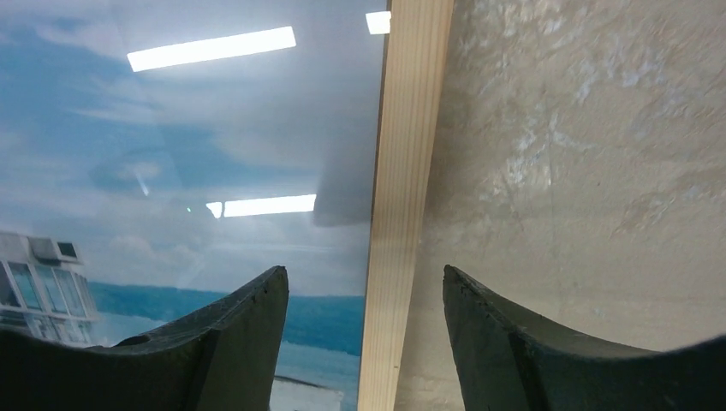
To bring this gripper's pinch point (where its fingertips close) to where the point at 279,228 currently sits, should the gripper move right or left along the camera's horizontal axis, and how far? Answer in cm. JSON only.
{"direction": "left", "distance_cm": 4.2}

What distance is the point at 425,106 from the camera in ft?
0.44

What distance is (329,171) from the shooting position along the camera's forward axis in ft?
0.55

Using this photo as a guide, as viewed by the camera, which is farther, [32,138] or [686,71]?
[32,138]

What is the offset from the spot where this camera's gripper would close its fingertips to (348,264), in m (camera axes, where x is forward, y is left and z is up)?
(0.038, 0.009, -0.001)

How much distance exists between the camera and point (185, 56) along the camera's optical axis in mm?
151

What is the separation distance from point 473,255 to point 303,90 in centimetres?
10.8

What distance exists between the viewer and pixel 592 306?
0.18 m

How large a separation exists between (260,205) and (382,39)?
9.2 centimetres

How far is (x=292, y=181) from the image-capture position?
0.17 m

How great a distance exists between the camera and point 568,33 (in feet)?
0.44

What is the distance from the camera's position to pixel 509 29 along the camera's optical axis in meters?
0.14

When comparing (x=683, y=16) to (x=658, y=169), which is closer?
(x=683, y=16)

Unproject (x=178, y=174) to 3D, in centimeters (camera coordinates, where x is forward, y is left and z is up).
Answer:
(17.5, 9.1, 1.7)

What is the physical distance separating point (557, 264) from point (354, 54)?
13.2 centimetres

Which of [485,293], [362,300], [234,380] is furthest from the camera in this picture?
[362,300]

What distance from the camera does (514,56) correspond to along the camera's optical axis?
0.455 feet

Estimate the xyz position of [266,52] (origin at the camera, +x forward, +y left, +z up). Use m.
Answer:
(0.147, 0.041, 0.063)

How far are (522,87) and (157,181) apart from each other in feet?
0.55

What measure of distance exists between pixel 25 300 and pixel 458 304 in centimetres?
25.9

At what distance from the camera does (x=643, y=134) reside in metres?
0.14

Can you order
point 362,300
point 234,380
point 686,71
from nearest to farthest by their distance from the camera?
point 234,380 → point 686,71 → point 362,300

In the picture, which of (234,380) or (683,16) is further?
(683,16)

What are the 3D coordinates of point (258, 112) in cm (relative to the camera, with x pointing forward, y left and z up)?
(15.9, 4.8, 4.2)

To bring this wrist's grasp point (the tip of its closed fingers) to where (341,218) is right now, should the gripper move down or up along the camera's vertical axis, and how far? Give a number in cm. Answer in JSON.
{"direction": "up", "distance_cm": 2.2}

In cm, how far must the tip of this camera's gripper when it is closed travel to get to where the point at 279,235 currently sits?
5.7

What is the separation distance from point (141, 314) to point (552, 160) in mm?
233
